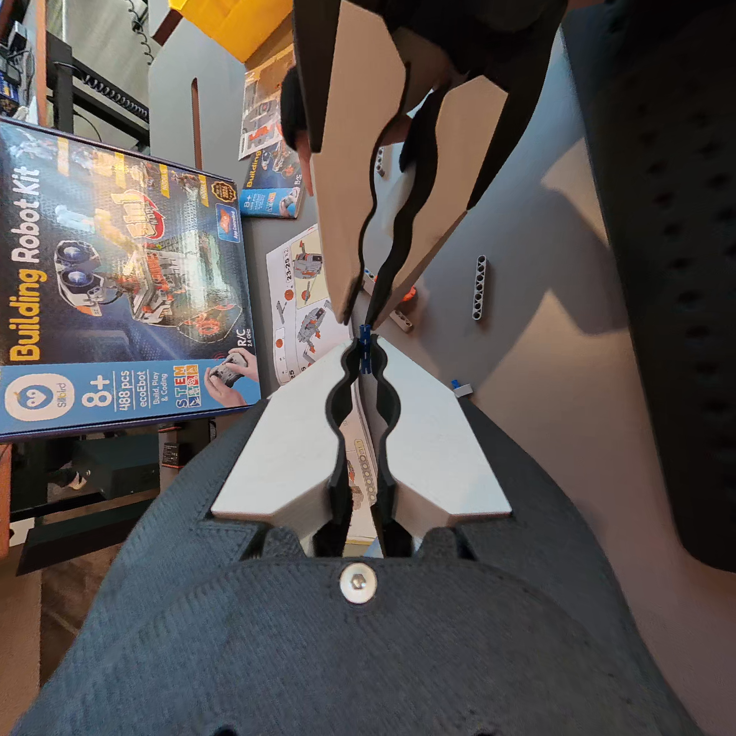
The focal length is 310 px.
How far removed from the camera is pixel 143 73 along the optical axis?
235.1 centimetres

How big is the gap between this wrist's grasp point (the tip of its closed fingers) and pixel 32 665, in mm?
5800

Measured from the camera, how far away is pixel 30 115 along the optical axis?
1347 mm

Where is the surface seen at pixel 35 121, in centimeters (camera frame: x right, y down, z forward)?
(-141.1, -104.8, 131.1)

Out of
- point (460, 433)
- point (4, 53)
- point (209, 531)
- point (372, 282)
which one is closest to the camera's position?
point (209, 531)

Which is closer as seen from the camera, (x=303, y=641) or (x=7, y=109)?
(x=303, y=641)

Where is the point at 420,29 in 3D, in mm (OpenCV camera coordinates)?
(19, -121, 110)

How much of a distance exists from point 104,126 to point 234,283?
11.885ft

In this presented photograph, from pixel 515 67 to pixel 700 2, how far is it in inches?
7.83

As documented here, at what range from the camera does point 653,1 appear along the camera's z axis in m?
0.199

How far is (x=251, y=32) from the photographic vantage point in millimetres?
433

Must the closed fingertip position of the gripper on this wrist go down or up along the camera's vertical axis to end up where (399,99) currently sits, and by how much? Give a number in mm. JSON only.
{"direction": "up", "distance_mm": 79}

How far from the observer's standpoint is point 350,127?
10.6cm

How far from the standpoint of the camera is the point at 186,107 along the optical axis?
564 millimetres

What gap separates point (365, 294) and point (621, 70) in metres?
0.245

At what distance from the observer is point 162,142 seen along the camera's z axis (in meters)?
0.609

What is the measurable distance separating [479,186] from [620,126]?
17.0 centimetres

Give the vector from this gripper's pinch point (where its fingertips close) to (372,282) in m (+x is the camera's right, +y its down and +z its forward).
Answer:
(0.005, -0.073, 0.164)

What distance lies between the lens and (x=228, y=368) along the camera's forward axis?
0.370 m

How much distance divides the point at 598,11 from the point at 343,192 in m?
0.269

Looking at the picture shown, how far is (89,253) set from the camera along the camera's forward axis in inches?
12.60

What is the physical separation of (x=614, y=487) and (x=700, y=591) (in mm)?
68

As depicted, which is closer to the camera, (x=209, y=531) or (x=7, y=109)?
(x=209, y=531)

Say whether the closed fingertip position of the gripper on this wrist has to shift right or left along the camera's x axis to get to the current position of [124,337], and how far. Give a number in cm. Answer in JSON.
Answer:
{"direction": "left", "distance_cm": 25.2}

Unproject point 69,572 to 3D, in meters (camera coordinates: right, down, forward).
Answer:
(-2.665, 1.826, 2.758)

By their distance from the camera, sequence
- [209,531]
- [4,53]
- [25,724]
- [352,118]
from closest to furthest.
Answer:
[25,724] < [209,531] < [352,118] < [4,53]

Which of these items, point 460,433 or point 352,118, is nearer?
point 460,433
